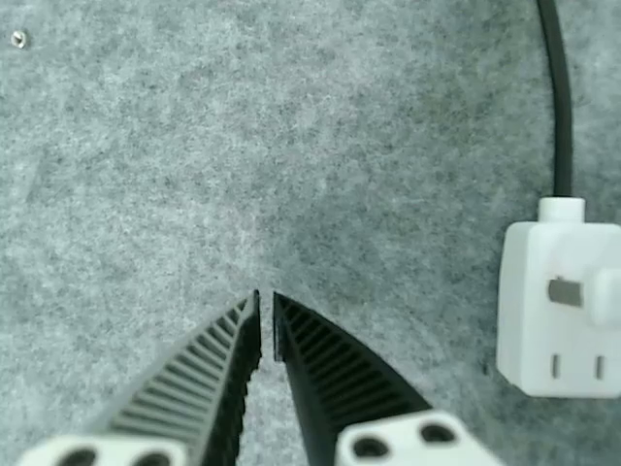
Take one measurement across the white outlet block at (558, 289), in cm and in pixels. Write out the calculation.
Real size ≈ 5.5 cm
Edge pixels: (558, 198), (558, 396)
Size in the image = 396 - 198 = 198 px
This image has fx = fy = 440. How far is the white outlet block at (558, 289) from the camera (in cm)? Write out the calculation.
Depth = focal length · real size / size in the image = 440 · 5.5 / 198 = 12.2 cm
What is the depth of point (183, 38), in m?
0.142
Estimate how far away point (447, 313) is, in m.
0.140
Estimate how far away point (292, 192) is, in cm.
14.1
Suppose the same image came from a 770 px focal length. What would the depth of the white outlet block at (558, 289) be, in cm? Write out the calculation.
Depth = focal length · real size / size in the image = 770 · 5.5 / 198 = 21.4 cm
